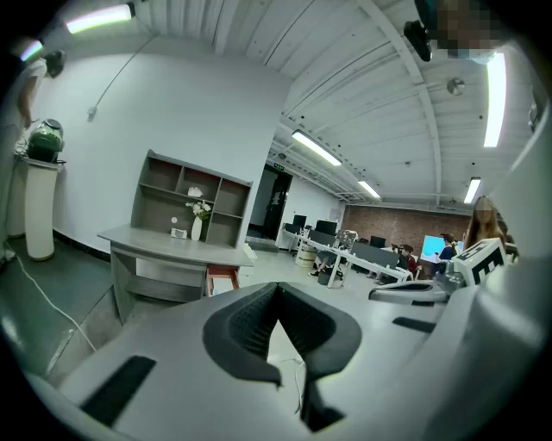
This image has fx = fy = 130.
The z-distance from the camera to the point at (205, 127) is 0.906 metres.
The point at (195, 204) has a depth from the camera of 0.897 metres.
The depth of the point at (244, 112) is 1.032 metres.
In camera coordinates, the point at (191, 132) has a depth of 0.864 metres.
